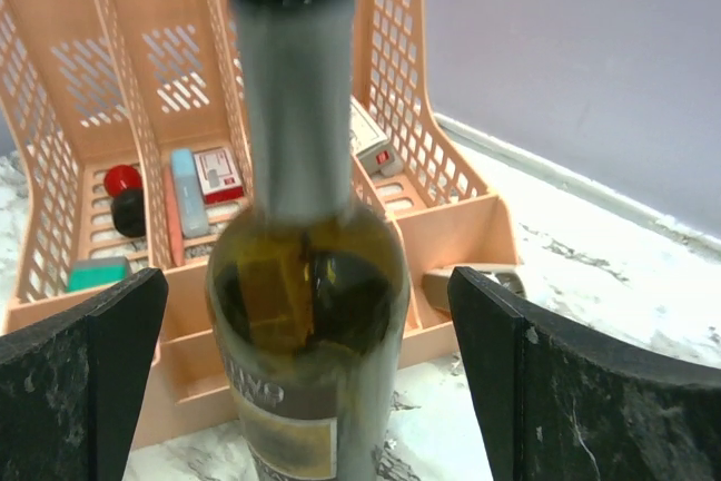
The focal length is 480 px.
The fingertips lie closer to one of the marble seen at (x=639, y=285) and the bottle seen at (x=307, y=268): the bottle.
